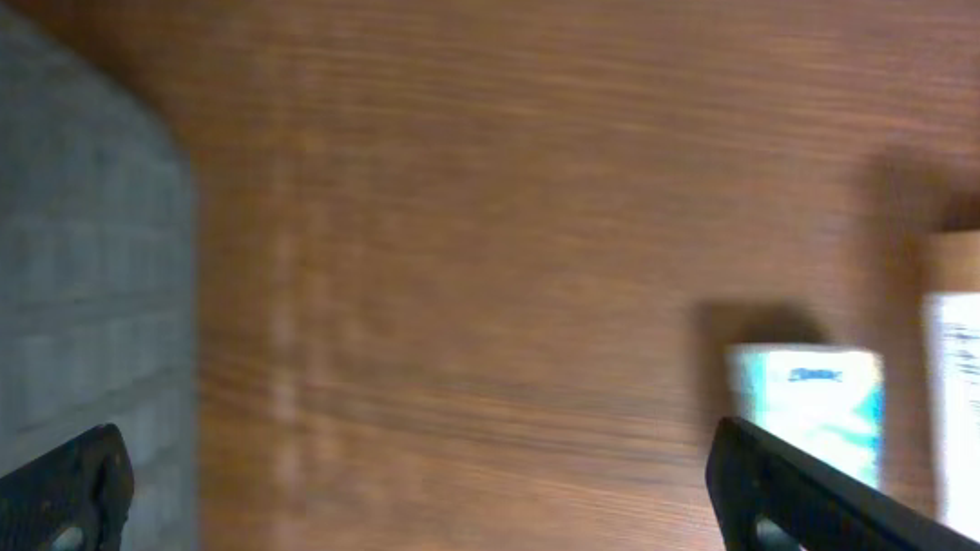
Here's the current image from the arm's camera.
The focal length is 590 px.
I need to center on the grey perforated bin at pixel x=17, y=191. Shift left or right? left
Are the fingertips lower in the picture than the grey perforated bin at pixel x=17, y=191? yes
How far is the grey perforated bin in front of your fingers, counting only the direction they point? about 11.3 cm
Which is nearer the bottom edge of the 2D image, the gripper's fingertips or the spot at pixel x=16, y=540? the spot at pixel x=16, y=540
